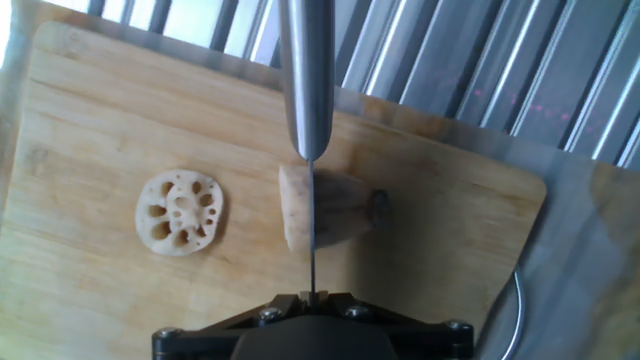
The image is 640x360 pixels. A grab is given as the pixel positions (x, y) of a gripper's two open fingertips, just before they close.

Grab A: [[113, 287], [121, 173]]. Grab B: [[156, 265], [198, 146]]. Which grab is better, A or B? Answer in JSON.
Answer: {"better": "B", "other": "misses"}

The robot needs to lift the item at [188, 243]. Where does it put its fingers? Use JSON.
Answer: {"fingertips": [[167, 271], [191, 142]]}

